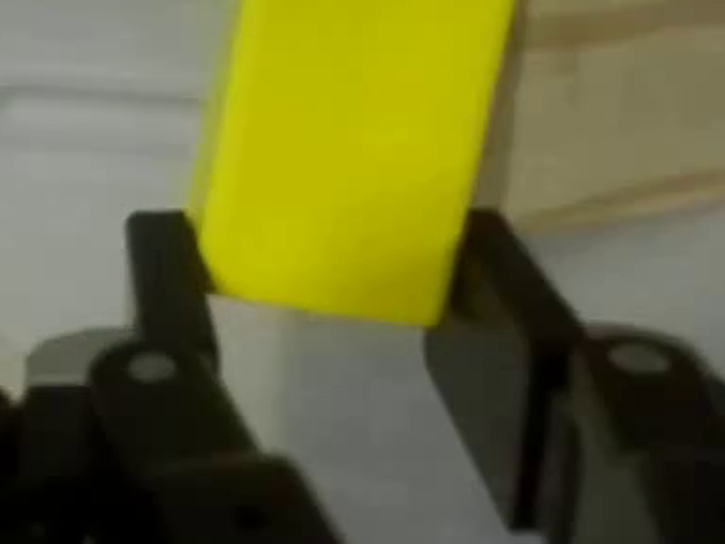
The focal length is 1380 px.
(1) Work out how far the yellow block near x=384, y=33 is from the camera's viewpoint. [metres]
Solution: approx. 0.154 m
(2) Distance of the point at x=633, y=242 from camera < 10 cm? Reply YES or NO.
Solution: NO
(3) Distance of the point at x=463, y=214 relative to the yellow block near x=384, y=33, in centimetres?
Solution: approx. 2.4 cm
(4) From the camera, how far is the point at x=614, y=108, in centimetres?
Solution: approx. 19.8 cm
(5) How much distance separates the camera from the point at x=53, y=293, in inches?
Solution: approx. 9.4 in
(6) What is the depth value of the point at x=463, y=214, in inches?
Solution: approx. 6.5 in
